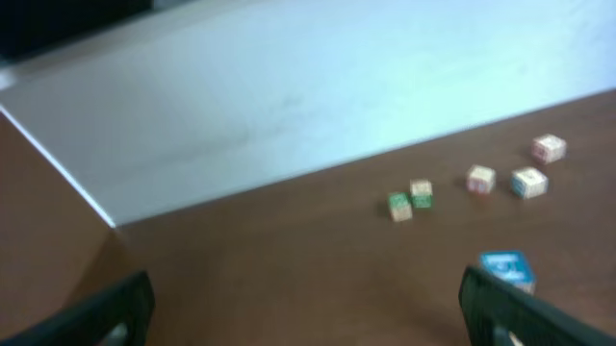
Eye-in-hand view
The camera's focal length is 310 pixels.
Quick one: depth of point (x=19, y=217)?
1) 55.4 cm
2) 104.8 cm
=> 1) 55.4 cm
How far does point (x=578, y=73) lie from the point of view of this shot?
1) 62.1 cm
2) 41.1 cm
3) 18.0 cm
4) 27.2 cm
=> 1) 62.1 cm
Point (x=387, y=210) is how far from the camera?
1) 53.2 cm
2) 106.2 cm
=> 1) 53.2 cm
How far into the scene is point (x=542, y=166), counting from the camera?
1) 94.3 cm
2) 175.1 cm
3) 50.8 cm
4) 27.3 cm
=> 3) 50.8 cm
